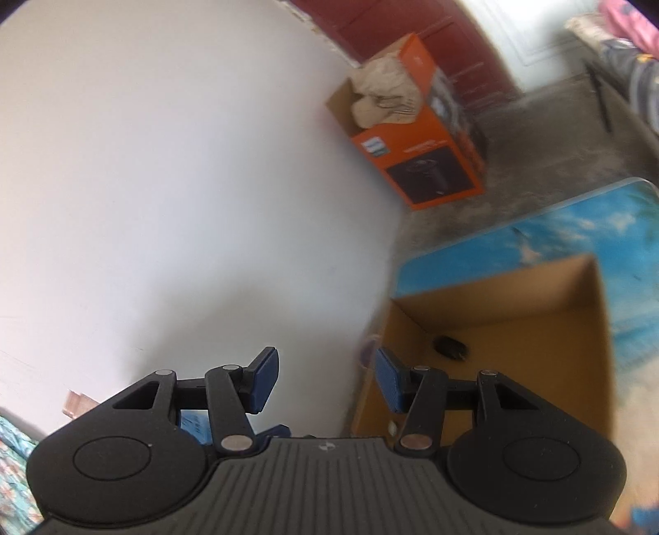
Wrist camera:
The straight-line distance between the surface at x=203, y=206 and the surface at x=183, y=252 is 16 cm.
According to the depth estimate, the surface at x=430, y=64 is 105 cm from the camera.
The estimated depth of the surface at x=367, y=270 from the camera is 131 cm.
